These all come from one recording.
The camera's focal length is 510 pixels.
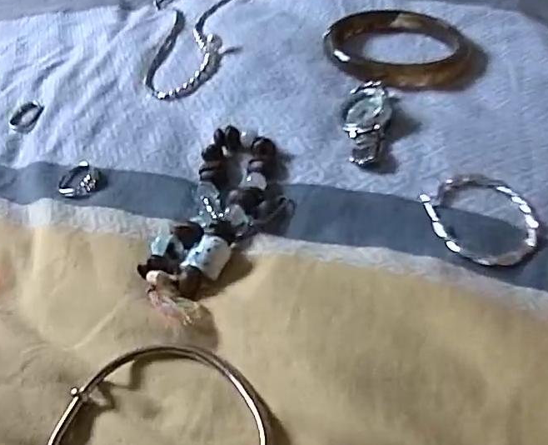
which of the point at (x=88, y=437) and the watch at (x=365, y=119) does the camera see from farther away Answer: the watch at (x=365, y=119)
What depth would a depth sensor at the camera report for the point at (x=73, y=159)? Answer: 9.0 inches
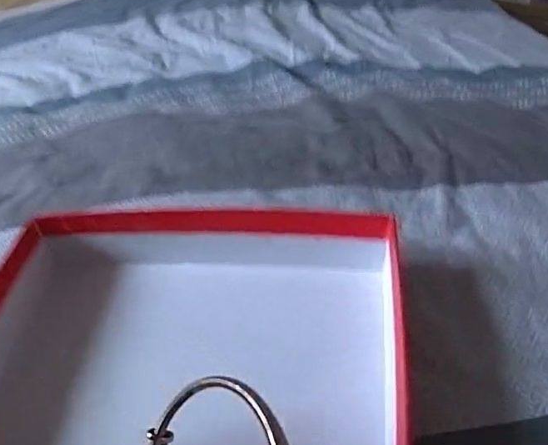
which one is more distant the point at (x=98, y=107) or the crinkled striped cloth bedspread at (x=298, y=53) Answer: the crinkled striped cloth bedspread at (x=298, y=53)
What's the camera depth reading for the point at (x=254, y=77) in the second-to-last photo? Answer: 9.7 inches
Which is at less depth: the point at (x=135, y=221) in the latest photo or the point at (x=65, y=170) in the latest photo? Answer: the point at (x=135, y=221) in the latest photo
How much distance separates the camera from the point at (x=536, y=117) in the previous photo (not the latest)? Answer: 8.3 inches
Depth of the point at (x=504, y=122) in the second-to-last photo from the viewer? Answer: 8.2 inches
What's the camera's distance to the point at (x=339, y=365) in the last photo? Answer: 9.0 inches
